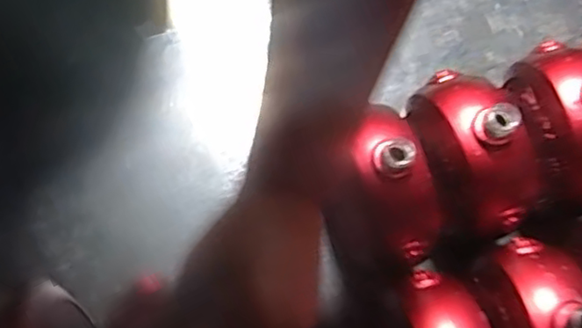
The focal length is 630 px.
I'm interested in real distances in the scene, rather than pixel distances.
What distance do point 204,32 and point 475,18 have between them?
1.387 feet

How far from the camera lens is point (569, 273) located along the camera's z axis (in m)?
0.461

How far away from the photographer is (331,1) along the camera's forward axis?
31.7 cm

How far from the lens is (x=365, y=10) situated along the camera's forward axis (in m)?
0.319

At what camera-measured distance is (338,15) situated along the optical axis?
0.319 m

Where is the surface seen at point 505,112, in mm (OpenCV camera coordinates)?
(153, -36, 477)

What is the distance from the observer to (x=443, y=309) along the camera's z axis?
46.5 centimetres

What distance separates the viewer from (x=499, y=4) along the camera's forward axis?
684 millimetres

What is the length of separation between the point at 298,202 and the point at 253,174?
0.092ft

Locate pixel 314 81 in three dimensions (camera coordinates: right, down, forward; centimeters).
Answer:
(1.1, -4.1, 32.9)

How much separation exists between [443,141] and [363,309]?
165 millimetres

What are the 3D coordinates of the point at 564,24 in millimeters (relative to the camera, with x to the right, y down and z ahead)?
(273, -139, 678)

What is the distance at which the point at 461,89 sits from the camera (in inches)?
20.19

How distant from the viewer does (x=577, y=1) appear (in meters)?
0.690

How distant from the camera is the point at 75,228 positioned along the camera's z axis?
574 millimetres
